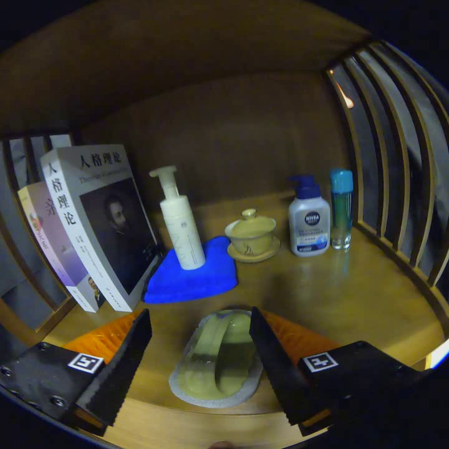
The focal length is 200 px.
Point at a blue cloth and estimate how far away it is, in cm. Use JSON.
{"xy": [178, 284], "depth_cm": 27.4}
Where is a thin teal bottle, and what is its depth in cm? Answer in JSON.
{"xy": [342, 183], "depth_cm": 22.9}
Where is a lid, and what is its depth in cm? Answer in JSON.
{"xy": [306, 188], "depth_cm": 24.7}
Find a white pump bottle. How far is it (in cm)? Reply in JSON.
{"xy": [178, 217], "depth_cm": 28.6}
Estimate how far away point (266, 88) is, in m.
0.259
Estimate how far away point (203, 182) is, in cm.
36.4
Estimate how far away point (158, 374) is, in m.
0.155
